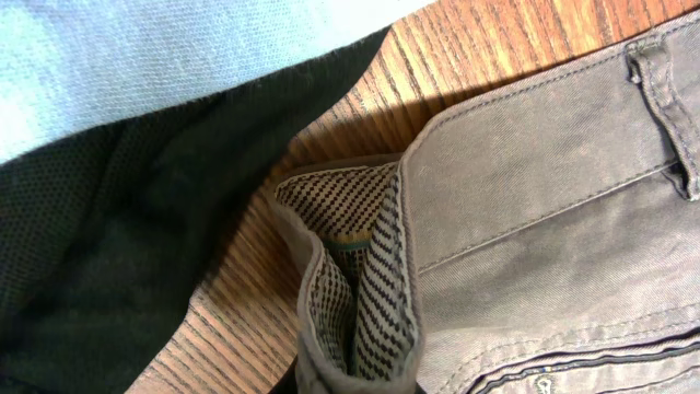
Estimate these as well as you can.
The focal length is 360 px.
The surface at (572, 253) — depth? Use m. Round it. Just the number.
0.12
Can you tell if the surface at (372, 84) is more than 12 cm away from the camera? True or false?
false
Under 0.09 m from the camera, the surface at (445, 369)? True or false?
false
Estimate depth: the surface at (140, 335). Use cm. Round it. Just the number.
8
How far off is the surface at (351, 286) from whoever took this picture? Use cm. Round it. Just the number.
9
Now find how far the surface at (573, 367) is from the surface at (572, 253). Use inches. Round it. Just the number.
2
